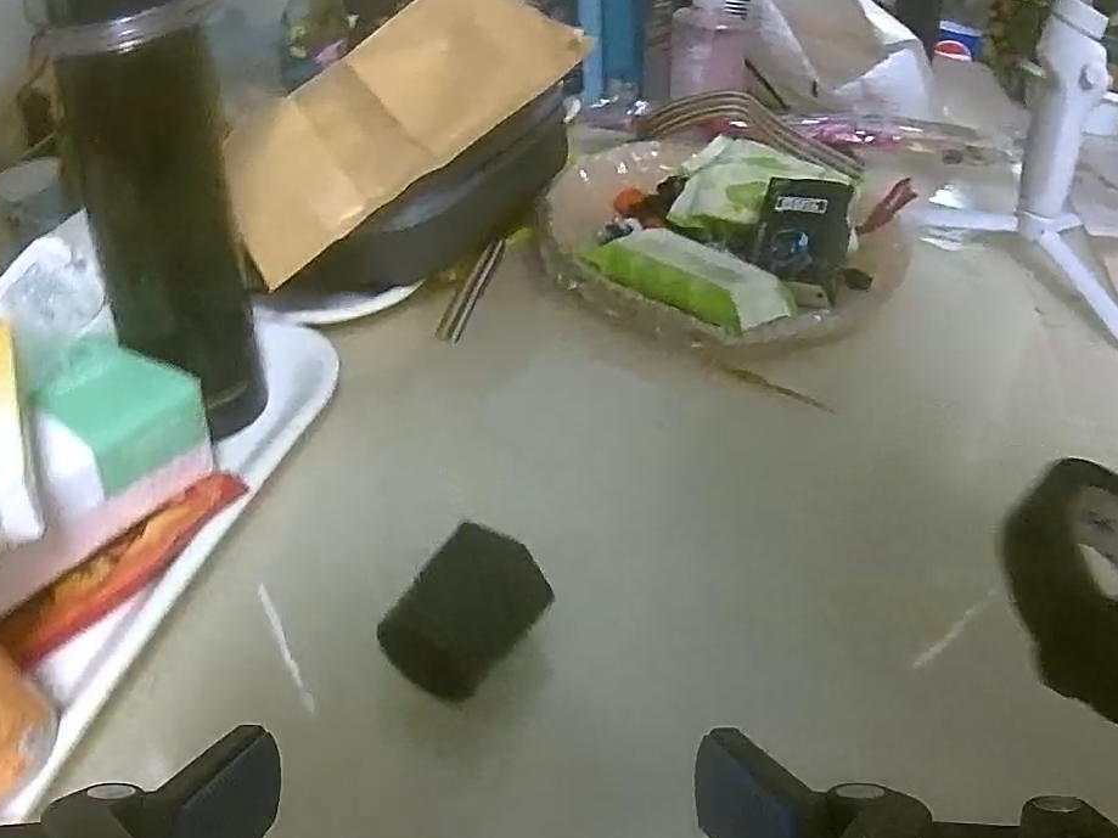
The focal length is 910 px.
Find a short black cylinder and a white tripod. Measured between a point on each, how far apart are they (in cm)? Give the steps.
Short black cylinder: at (467, 628), depth ≈ 28.3 cm
White tripod: at (1069, 93), depth ≈ 43.2 cm
Difference in the image plane ≈ 48.5 cm
Depth difference = 43.2 − 28.3 = 14.9 cm
Straight-line distance = √(difference in the image plane² + depth difference²) = √(48.5² + 14.9²) = 50.7 cm
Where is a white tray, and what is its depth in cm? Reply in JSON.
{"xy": [303, 409], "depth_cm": 39.6}
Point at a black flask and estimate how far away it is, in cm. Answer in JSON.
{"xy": [157, 190], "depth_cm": 32.9}
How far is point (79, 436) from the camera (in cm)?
31.8
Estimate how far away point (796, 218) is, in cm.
45.7
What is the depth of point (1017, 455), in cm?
38.3
